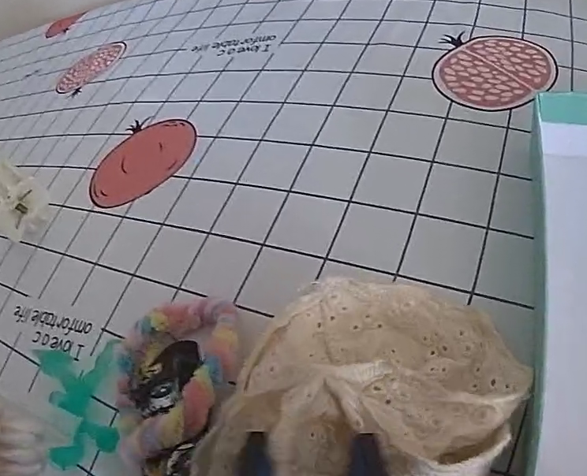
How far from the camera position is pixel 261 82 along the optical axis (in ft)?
0.977

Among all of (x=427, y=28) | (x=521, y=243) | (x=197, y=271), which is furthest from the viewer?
(x=427, y=28)

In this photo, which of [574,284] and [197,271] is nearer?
[574,284]

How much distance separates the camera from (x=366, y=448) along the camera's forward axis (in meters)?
0.101

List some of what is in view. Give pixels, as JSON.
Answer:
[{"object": "cream lace cloth", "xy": [375, 395]}, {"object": "pastel hair tie", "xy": [177, 387]}]

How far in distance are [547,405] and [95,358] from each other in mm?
197

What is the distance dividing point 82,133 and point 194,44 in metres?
0.111

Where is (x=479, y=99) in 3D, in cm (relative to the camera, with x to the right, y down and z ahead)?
(9.6, -7.5, 23.4)

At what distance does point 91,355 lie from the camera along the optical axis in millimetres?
219

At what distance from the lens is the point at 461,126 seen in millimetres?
226

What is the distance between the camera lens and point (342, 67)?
281 mm

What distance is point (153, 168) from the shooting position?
28.4 centimetres

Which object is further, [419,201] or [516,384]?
[419,201]

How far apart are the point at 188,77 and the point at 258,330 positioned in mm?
214

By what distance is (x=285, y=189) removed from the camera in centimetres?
23.8

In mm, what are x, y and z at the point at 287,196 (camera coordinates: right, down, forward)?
(-3, -20, 234)

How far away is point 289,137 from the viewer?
10.20 inches

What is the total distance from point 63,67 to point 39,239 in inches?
9.63
